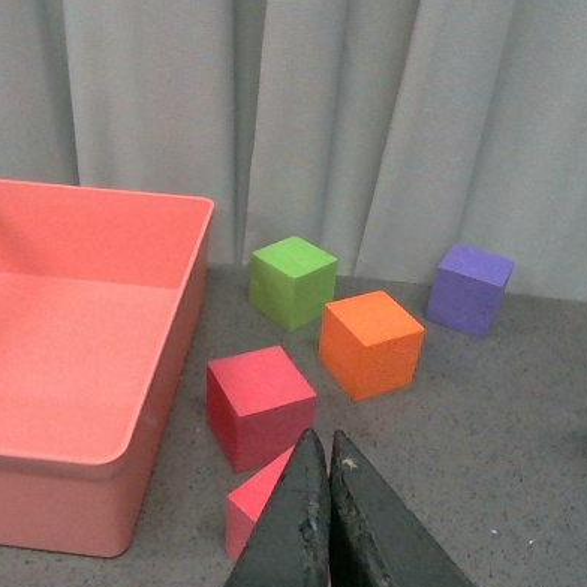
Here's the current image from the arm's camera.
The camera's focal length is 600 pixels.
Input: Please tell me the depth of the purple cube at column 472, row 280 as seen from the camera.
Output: About 55.5 centimetres.
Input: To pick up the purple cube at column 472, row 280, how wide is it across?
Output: About 6.1 centimetres.
